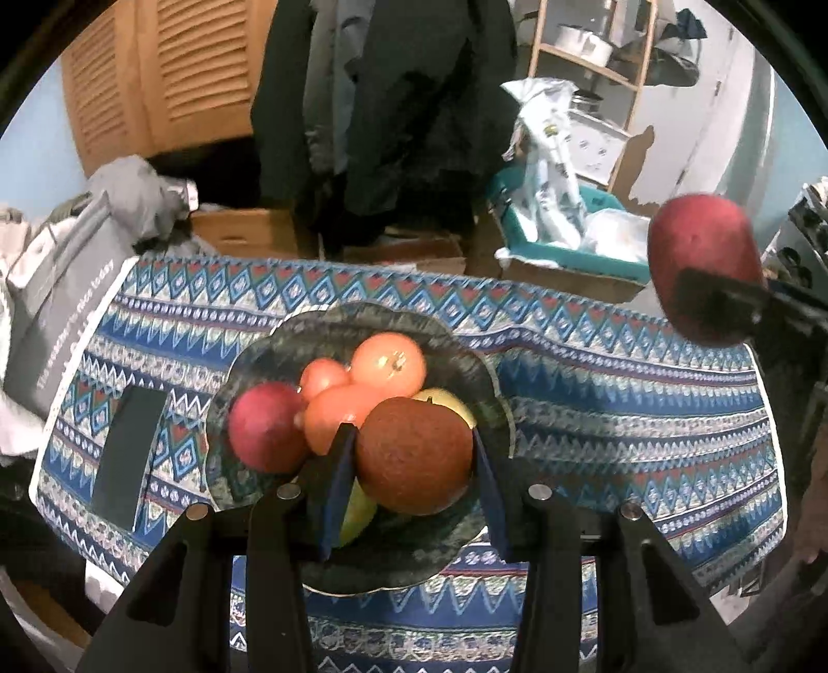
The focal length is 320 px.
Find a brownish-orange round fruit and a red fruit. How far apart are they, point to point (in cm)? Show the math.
Brownish-orange round fruit: at (412, 444), depth ~ 9.8 cm
Red fruit: at (265, 438), depth ~ 20.5 cm
Difference across the image ~ 11.0 cm
Depth difference = 20.5 - 9.8 = 10.7 cm
Straight-line distance = sqrt(difference across the image**2 + depth difference**2) = sqrt(11.0**2 + 10.7**2) = 15.3 cm
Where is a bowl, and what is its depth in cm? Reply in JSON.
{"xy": [398, 552], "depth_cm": 21.3}
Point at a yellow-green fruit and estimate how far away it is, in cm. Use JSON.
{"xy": [360, 510], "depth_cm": 19.2}
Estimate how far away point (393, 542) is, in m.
0.217
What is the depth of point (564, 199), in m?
0.498
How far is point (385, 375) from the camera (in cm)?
24.9
